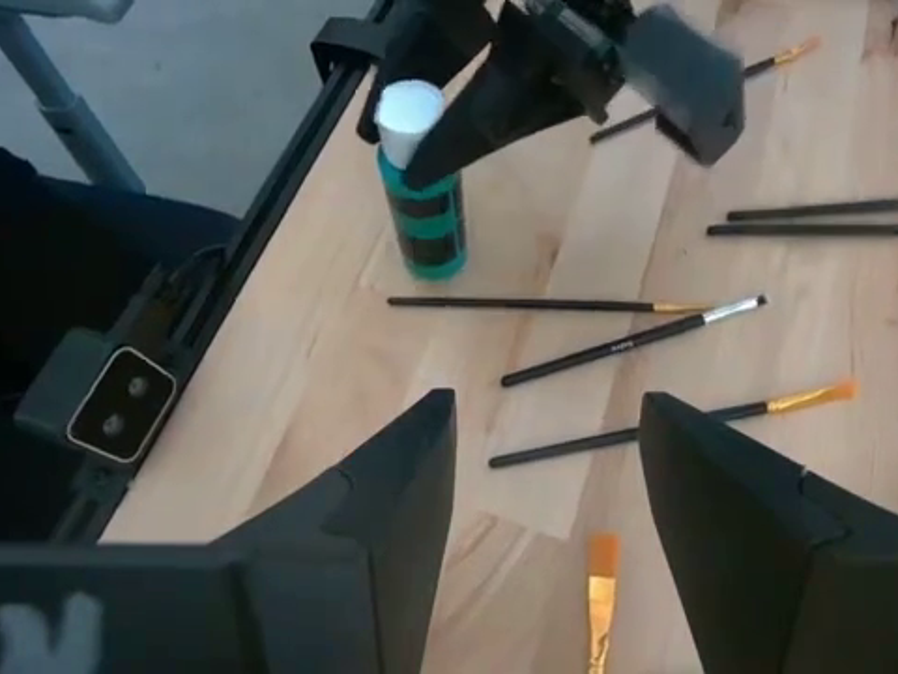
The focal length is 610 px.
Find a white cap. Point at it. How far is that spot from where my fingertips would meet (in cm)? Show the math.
Where the fingertips would meet: at (558, 444), depth ≈ 10.9 cm
White cap: at (412, 96), depth ≈ 23.5 cm
Ahead = object depth - fingertip depth = 23.5 - 10.9 = 12.6 cm
Right of the fingertips ≈ -4.4 cm
Down from the fingertips ≈ -11.3 cm
Total distance = sqrt(ahead^2 + right^2 + down^2) = sqrt(12.6^2 + (-4.4)^2 + (-11.3)^2) = 17.5 cm
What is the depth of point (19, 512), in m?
0.509
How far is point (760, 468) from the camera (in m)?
0.075
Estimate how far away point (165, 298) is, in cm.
28.4
